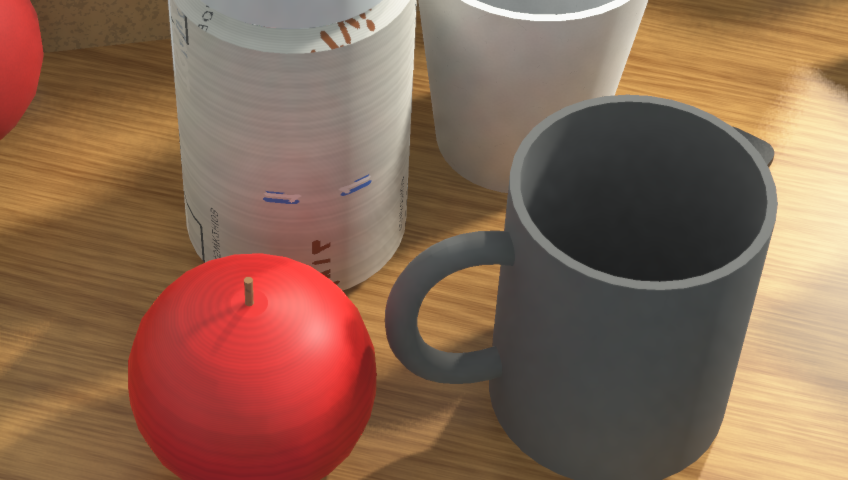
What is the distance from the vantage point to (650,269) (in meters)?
0.620

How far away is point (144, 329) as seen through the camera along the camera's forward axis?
0.553 m

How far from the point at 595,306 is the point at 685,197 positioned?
7.8cm

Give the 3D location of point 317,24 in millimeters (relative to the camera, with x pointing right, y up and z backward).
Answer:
(-31, 62, -542)

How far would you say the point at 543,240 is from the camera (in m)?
0.528

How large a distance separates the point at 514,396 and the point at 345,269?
77 millimetres

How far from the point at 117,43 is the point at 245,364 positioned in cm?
22.3

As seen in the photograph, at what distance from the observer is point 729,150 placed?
56.3cm

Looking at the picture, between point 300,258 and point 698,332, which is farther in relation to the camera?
point 300,258

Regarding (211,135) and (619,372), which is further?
(211,135)

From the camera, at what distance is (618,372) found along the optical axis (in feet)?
1.791

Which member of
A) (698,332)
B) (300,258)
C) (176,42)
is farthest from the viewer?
(300,258)

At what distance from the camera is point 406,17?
56.5cm

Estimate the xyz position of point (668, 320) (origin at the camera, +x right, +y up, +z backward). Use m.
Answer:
(0.069, -0.023, -0.528)

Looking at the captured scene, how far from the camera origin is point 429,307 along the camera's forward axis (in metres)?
0.634

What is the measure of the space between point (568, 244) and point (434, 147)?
9.3 cm

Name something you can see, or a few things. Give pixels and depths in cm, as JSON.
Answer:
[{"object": "mug", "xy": [588, 331], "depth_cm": 53.7}]

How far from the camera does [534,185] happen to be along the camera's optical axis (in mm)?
573
